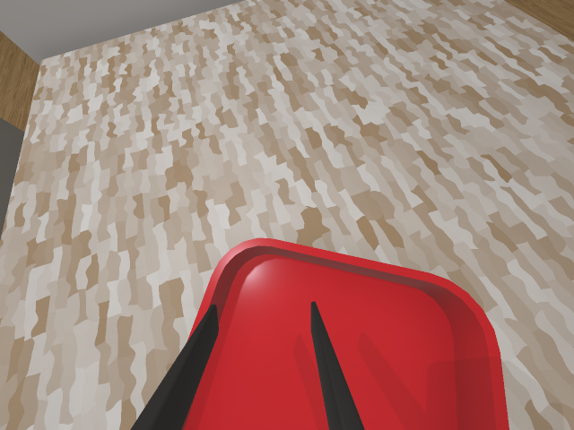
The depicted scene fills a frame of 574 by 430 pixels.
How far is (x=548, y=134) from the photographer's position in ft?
0.82

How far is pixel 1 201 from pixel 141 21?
1.552ft

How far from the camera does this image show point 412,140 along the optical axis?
10.34 inches

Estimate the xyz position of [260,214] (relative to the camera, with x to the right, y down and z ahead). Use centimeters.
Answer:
(-3.1, -0.1, 23.9)

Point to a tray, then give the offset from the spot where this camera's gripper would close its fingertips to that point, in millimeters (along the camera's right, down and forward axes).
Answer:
[376, 333], offset (90, 54, 77)

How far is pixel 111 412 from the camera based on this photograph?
17.7 cm

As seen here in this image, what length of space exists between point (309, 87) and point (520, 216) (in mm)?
306

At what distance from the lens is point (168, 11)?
0.41 m

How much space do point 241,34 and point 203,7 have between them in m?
0.13

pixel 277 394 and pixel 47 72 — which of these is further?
pixel 47 72

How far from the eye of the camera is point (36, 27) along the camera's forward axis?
0.37 meters

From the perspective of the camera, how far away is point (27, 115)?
4.936ft

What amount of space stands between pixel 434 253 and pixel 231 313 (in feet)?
0.69

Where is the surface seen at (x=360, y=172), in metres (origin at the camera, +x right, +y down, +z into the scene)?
(0.090, -0.052, 0.250)

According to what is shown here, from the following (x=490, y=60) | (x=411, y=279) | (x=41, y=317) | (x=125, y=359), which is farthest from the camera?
(x=490, y=60)

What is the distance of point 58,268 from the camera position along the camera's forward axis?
233mm

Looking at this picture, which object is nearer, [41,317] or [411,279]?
[411,279]

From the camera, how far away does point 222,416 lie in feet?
0.55
